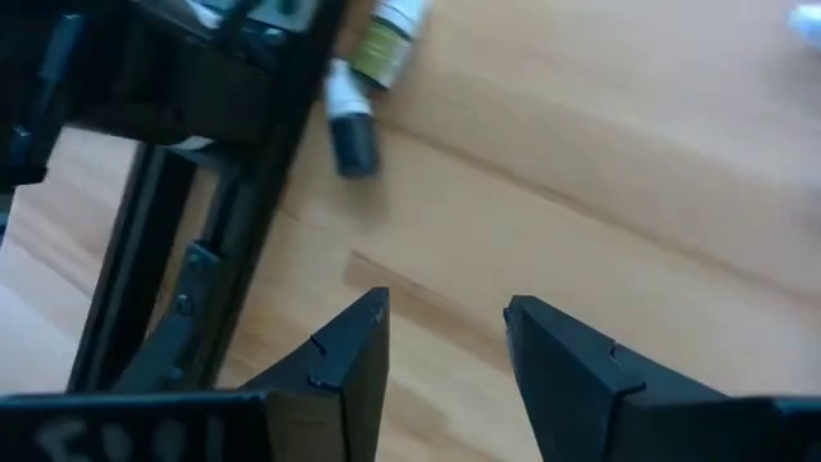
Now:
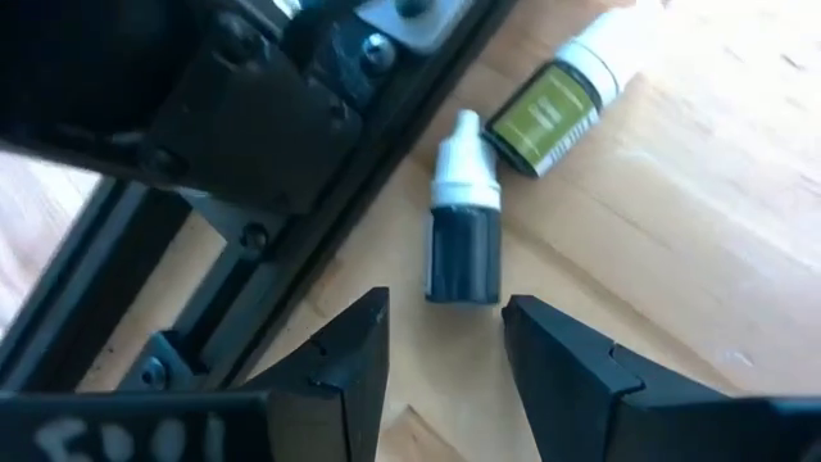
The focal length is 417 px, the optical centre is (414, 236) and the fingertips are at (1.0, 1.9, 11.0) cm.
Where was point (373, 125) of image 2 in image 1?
[287, 83]
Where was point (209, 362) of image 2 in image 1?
[227, 251]
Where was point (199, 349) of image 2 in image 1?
[219, 246]
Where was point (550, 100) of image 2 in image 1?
[374, 40]
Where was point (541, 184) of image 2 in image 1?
[393, 93]
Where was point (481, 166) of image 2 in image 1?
[351, 89]
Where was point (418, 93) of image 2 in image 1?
[312, 61]
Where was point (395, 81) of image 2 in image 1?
[294, 55]
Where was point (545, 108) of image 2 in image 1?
[373, 46]
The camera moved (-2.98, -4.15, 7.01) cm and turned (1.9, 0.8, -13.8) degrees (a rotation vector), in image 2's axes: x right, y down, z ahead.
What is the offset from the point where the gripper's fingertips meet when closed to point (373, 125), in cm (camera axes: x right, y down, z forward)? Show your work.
Match in image 1: (287, 83)
Lens distortion: small
With the camera's turn undone = (287, 83) rotated by (-1.9, -0.8, 13.8) degrees = (321, 72)
Disparity in y = 72 - 125 = -53 px
Pixels from centre = 72 - 236 = -164 px
Depth = (focal length * move down - pixels from centre * move ahead) / disparity = (417 * (-4.15) - (-164) * 7.01) / (-53) = (-1730.55 - (-1149.64)) / (-53) = -580.91 / (-53) = 11.0 cm
Right of the camera = (x - centre x) * depth / focal length = (373 - 414) * 11.0 / 417 = -1.1 cm
Down from the camera = (y - centre y) * depth / focal length = (125 - 236) * 11.0 / 417 = -2.9 cm
Offset = (right, down, depth) - fingertips = (-1.1, -2.9, 11.0) - (1.0, 1.9, 11.0) = (-2.1, -4.8, 0.0) cm
Would closing now pinch that exact spot? no
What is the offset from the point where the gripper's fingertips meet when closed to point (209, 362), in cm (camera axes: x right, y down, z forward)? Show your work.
Match in image 1: (227, 251)
Lens distortion: small
With the camera's turn undone = (227, 251) rotated by (-1.9, -0.8, 13.8) degrees = (220, 219)
Disparity in y = 219 - 362 = -143 px
Pixels from centre = 219 - 236 = -17 px
Depth = (focal length * move down - pixels from centre * move ahead) / disparity = (417 * (-4.15) - (-17) * 7.01) / (-143) = (-1730.55 - (-119.17)) / (-143) = -1611.38 / (-143) = 11.3 cm
Right of the camera = (x - centre x) * depth / focal length = (209 - 414) * 11.3 / 417 = -5.6 cm
Down from the camera = (y - centre y) * depth / focal length = (362 - 236) * 11.3 / 417 = 3.4 cm
Offset = (right, down, depth) - fingertips = (-5.6, 3.4, 11.3) - (1.0, 1.9, 11.0) = (-6.6, 1.5, 0.3) cm
Would closing now pinch that exact spot? no
